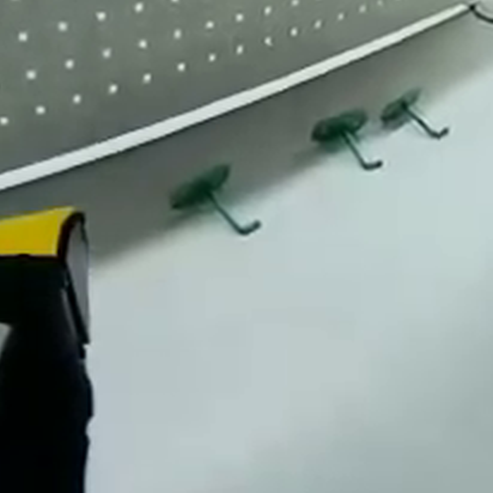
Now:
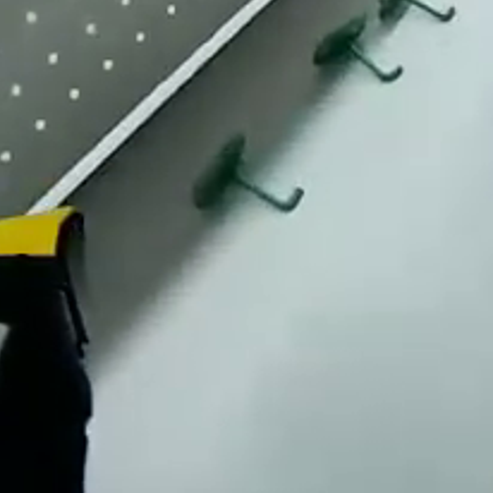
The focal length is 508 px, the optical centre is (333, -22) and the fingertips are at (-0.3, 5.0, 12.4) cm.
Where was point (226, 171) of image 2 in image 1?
[203, 190]
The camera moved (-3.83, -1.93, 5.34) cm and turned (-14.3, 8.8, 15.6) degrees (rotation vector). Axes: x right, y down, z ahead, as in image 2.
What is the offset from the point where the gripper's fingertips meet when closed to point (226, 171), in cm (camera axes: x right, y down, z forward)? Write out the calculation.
Match in image 1: (203, 190)
Lens distortion: too large to triangulate
Depth by eye ≈ 24.3 cm
Right of the camera ≈ -5.5 cm
Down from the camera ≈ 9.9 cm
From the fingertips = (right, down, depth) - fingertips = (-5.5, 9.9, 24.3) - (-0.3, 5.0, 12.4) = (-5.2, 4.9, 11.9) cm
If I closed now, would that point be between the fingertips? no
